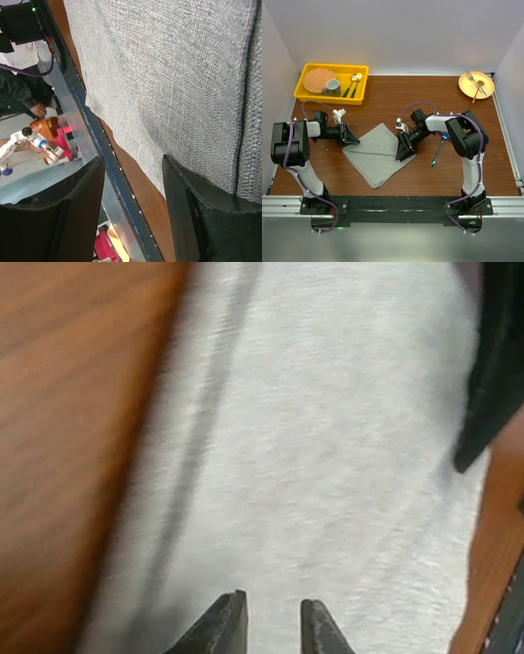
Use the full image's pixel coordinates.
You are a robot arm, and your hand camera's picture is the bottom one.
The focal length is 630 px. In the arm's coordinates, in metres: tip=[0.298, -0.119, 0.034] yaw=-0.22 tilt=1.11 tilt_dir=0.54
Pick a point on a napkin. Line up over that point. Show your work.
Napkin: pixel (313, 423)
Spot straight below the gripper: (183, 590)
Error right in the image ≈ 0.060 m
Error up in the image ≈ 0.041 m
Image right, in the arm's axes = (cos(yaw), sin(yaw)) = (cos(-0.22), sin(-0.22)) = (0.976, -0.218)
Image up, in the arm's axes = (-sin(yaw), cos(yaw)) = (0.218, 0.976)
Move = error right * image right + error up * image up = 0.060 * (0.976, -0.218) + 0.041 * (0.218, 0.976) = (0.067, 0.027) m
Goal = tip + move = (0.298, -0.119) + (0.067, 0.027) = (0.365, -0.092) m
Length of the move = sqrt(0.067^2 + 0.027^2) = 0.072 m
Lined up before the move (within 0.02 m)? 0.072 >= 0.02, so no
